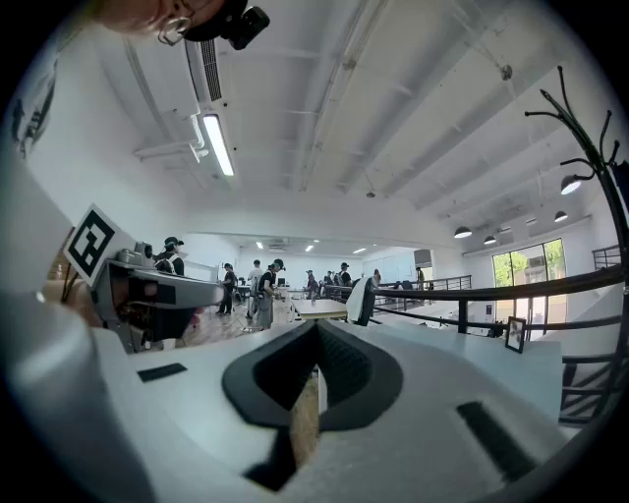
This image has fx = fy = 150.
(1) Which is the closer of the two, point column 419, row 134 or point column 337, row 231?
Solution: Point column 419, row 134.
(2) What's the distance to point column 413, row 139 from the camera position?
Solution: Approximately 2.24m.
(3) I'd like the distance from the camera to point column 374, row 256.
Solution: Approximately 5.39m.
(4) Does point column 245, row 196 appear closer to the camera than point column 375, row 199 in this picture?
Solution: Yes.
